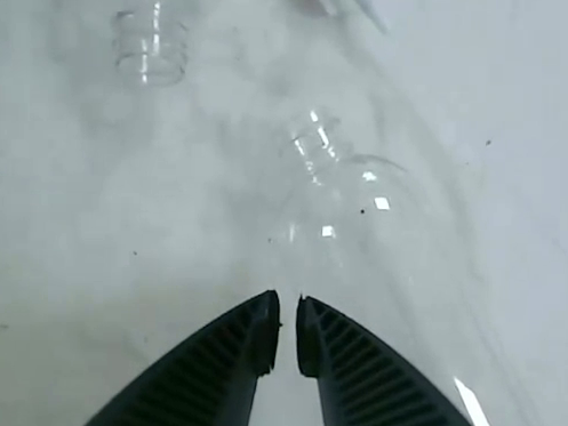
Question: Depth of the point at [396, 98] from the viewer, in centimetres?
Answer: 17.9

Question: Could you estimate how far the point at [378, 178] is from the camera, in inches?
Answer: 6.7

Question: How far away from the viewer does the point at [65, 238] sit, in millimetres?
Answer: 152

